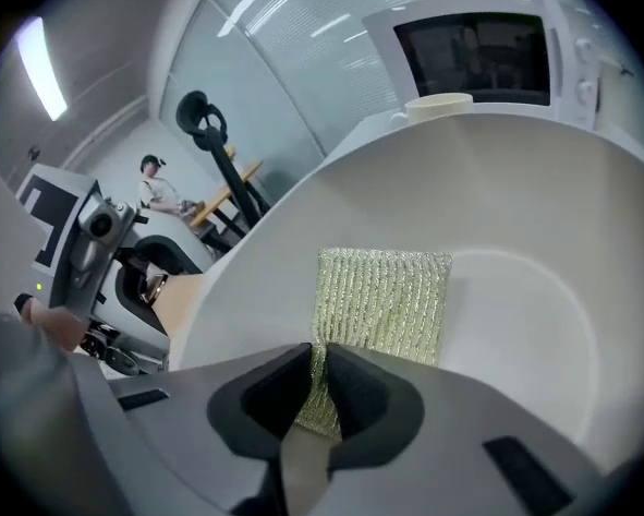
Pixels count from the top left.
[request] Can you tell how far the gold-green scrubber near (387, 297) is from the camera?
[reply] 0.112 meters
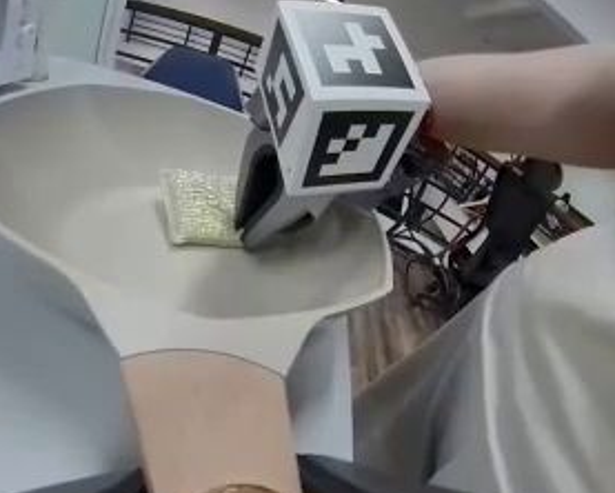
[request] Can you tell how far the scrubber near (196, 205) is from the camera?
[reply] 0.285 meters
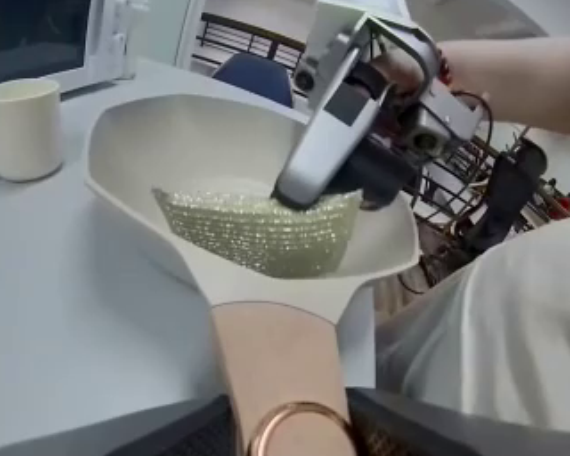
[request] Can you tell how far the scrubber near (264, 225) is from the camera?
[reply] 0.146 meters
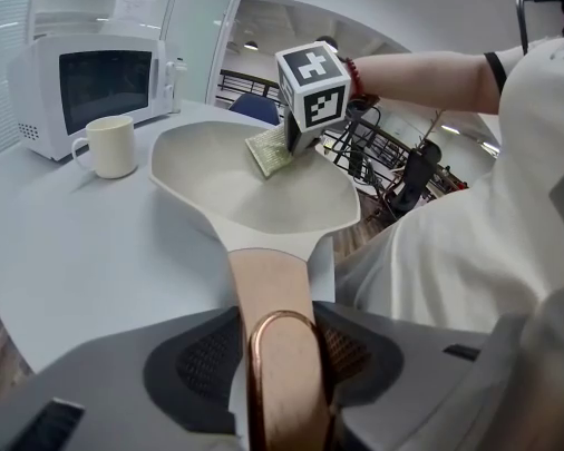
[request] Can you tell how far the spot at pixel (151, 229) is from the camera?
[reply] 0.181 meters
